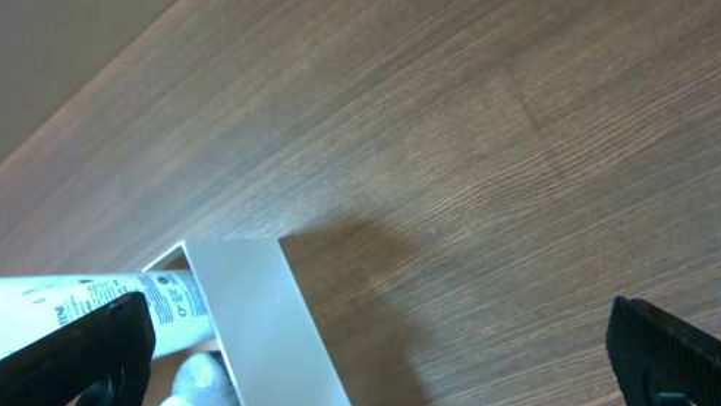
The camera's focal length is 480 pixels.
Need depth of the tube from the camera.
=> 24.1 cm
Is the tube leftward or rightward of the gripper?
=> Left
